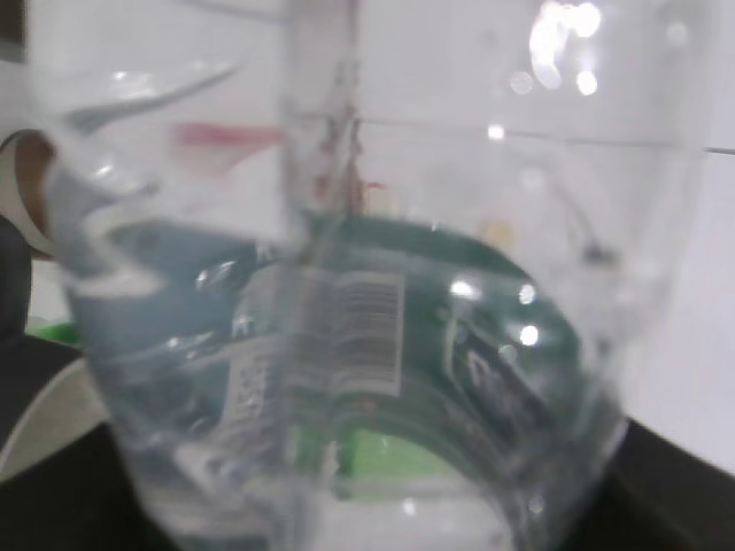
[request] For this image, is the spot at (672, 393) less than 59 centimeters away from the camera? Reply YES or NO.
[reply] YES.
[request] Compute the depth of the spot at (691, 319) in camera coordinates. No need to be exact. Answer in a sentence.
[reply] Measured from the camera, the spot at (691, 319) is 35 centimeters away.
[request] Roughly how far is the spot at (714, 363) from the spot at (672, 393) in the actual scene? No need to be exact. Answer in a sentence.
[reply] Measured in 3D, the distance from the spot at (714, 363) to the spot at (672, 393) is 3 centimeters.
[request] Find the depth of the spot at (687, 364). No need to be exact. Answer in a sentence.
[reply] Along the camera's viewing axis, the spot at (687, 364) is 34 centimeters out.
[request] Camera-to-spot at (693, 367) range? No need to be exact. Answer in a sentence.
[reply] The distance from the camera to the spot at (693, 367) is 34 centimeters.
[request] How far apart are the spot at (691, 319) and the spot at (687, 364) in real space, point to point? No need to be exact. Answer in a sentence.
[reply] distance from the spot at (691, 319) to the spot at (687, 364) is roughly 3 centimeters
